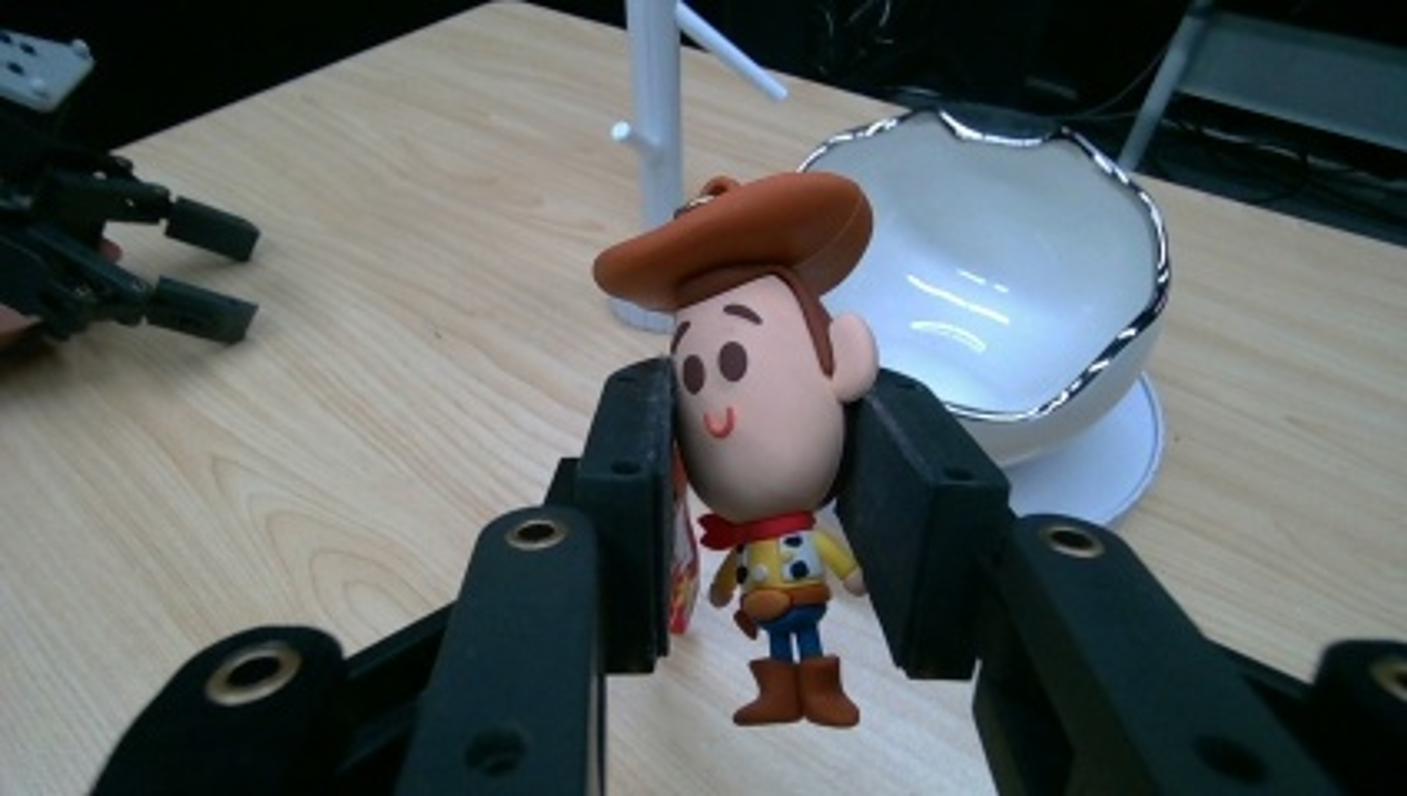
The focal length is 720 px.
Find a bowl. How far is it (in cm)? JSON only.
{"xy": [1003, 290], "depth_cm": 29.4}
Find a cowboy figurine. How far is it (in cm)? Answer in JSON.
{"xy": [741, 266], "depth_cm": 10.0}
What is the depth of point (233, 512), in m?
0.28
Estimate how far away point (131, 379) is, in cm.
33.5
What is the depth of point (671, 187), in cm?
31.9
